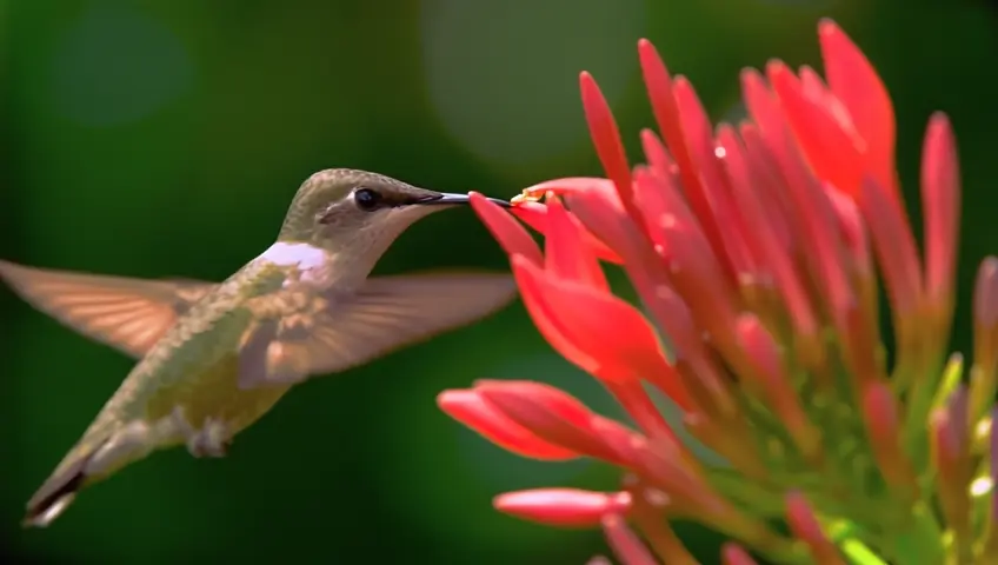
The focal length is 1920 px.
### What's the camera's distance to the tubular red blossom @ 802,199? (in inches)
11.1 in.

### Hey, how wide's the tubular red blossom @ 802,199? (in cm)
0.5 cm.

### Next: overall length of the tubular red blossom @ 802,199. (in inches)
1.6 in.

